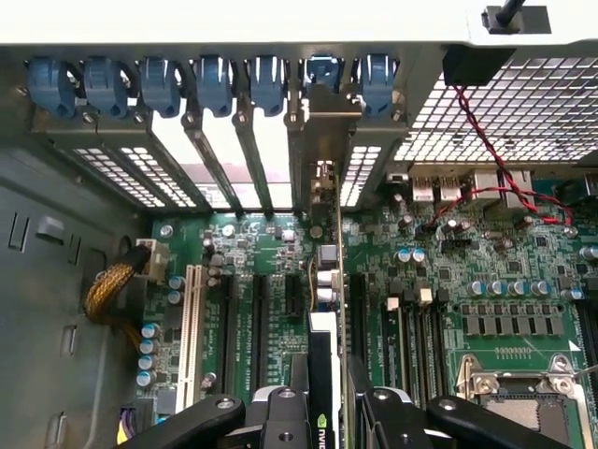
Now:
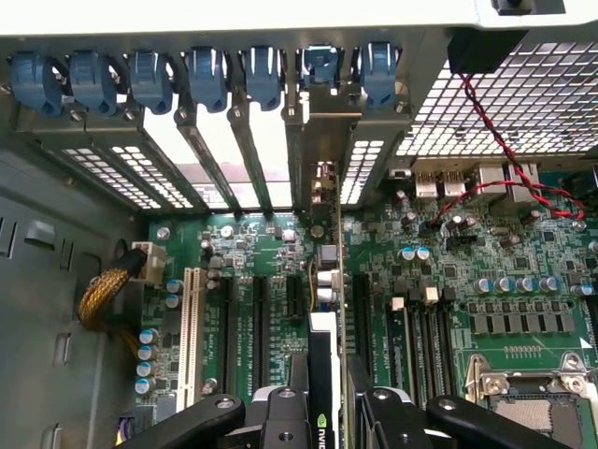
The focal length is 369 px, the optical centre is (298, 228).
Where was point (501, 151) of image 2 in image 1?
[493, 158]
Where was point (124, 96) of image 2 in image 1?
[134, 100]
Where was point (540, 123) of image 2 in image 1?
[532, 133]
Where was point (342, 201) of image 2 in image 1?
[341, 203]
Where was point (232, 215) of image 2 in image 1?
[233, 215]
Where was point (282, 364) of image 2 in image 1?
[280, 360]
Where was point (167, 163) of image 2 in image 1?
[173, 163]
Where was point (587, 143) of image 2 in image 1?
[578, 152]
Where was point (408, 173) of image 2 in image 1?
[406, 177]
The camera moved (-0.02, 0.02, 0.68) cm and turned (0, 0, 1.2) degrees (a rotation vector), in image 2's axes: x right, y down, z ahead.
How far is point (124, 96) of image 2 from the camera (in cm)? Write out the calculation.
Match in image 1: (134, 100)
Lens distortion: small
With the camera's turn undone = (134, 100) rotated by (0, 0, -1.2) degrees = (131, 103)
Disparity in x = 131 - 124 = 7 px, too small to triangulate
Depth ~ 13.8 cm
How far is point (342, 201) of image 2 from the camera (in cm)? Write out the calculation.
Match in image 1: (341, 203)
Lens distortion: small
With the camera's turn undone = (341, 203) rotated by (0, 0, -1.2) degrees = (340, 202)
Disparity in x = 340 - 342 = -2 px, too small to triangulate
Depth ~ 22.5 cm
